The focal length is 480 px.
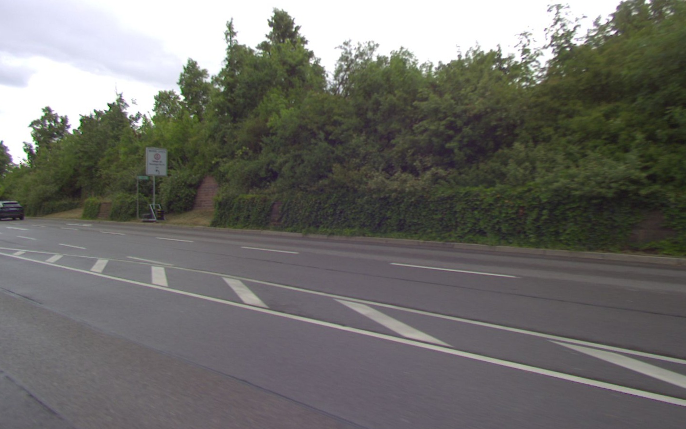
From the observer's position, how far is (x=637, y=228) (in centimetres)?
1078

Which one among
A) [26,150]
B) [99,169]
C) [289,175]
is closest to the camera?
[289,175]

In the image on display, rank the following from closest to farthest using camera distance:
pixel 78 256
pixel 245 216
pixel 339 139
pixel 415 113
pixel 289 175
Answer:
1. pixel 78 256
2. pixel 415 113
3. pixel 339 139
4. pixel 289 175
5. pixel 245 216

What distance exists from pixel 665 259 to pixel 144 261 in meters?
12.0

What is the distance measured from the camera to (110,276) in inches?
399

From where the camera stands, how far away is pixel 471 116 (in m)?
14.3

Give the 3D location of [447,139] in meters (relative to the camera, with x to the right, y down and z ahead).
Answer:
(3.36, -2.32, 15.18)

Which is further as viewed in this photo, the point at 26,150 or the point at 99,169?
the point at 26,150

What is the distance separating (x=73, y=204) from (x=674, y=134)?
46.7 metres

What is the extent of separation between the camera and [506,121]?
45.6 ft

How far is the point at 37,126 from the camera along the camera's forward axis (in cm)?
5988

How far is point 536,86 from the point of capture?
1368cm

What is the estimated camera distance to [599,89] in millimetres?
12680

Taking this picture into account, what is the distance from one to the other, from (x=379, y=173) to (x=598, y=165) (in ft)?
22.8

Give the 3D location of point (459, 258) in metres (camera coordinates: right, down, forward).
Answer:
(2.82, 1.02, 11.61)

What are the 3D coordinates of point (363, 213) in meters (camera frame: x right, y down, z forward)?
(0.71, -0.03, 16.52)

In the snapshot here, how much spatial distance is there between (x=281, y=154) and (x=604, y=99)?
13560mm

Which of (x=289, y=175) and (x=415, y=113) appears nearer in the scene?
(x=415, y=113)

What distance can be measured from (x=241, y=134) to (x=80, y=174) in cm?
2603

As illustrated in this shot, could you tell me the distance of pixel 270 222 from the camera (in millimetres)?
20466

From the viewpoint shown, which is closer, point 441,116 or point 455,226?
point 455,226

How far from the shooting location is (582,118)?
11.8 metres

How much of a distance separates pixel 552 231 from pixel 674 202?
262cm
